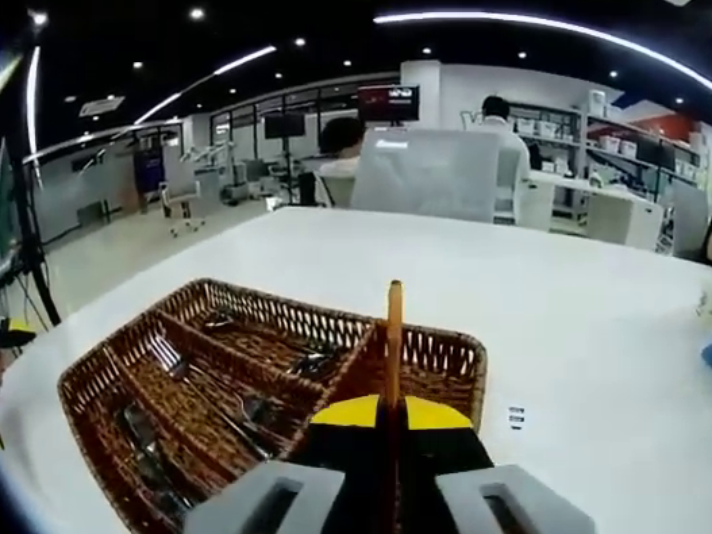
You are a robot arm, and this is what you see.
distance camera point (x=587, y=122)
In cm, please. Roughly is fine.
Roughly 278 cm.
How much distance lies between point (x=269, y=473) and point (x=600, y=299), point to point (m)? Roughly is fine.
approx 0.47 m
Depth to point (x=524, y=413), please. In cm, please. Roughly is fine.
Estimated at 19 cm.
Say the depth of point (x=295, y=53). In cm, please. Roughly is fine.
356 cm from the camera.
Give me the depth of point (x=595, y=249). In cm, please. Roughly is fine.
Roughly 50 cm from the viewpoint.
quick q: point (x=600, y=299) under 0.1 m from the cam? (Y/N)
N
